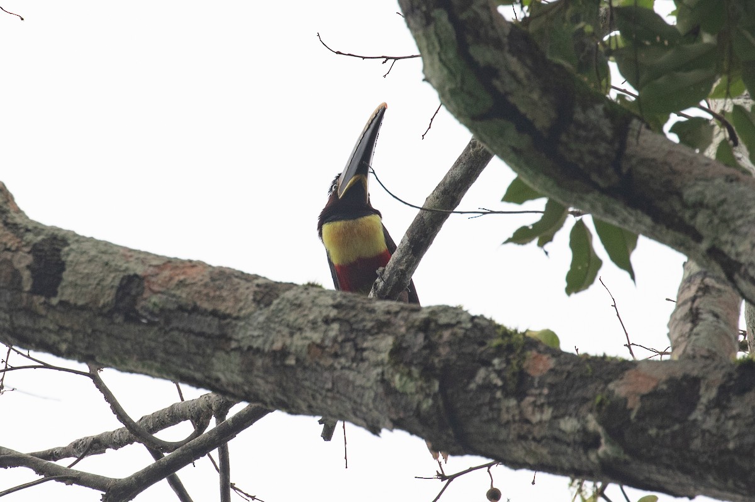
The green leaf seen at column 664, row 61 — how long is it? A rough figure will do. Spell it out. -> Ten centimetres
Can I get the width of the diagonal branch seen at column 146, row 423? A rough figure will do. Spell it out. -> Three centimetres
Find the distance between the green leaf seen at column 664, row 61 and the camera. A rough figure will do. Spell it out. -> One hundred six centimetres
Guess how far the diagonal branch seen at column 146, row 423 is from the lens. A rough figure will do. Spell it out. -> One hundred sixty-three centimetres
